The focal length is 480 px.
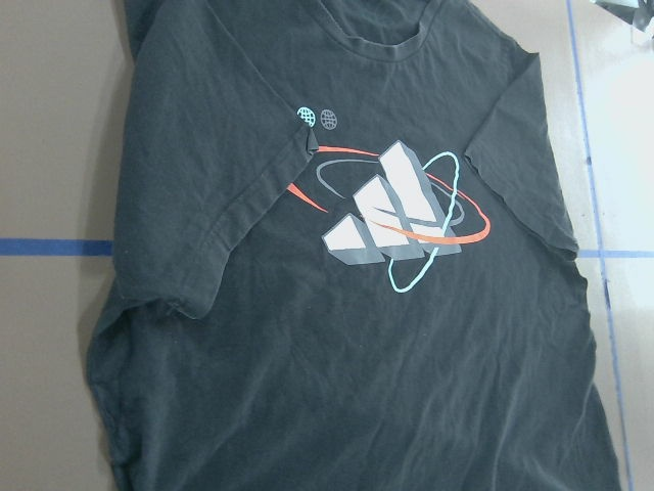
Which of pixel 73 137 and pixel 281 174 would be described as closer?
pixel 73 137

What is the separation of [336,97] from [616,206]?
0.508 meters

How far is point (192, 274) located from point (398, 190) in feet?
0.737

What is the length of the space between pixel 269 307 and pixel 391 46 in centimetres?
28.5

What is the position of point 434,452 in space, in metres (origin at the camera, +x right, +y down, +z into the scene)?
(0.096, 0.183, 0.426)

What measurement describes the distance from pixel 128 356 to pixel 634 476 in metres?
0.662

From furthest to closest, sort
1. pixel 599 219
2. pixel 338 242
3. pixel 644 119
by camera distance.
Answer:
1. pixel 644 119
2. pixel 599 219
3. pixel 338 242

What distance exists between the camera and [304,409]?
0.357 metres

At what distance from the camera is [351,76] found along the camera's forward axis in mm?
434

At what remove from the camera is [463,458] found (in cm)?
44.4

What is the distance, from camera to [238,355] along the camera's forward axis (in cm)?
33.5

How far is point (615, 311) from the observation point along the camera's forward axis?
2.143 feet

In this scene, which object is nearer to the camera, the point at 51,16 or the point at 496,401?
the point at 51,16

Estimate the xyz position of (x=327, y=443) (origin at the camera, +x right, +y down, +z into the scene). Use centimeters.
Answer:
(0.0, 14.9, 36.4)

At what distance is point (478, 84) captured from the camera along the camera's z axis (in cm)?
54.3

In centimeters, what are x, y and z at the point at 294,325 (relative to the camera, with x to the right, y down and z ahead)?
(-2.5, 5.9, 36.4)

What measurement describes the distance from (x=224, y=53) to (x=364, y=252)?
19.5 cm

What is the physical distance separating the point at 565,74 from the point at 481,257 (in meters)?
0.350

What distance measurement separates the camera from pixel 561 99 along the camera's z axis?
653mm

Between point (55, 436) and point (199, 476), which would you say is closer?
point (55, 436)

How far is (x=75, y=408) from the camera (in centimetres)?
27.7

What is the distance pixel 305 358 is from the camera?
365 millimetres

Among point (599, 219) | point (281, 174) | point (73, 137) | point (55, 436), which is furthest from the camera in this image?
point (599, 219)
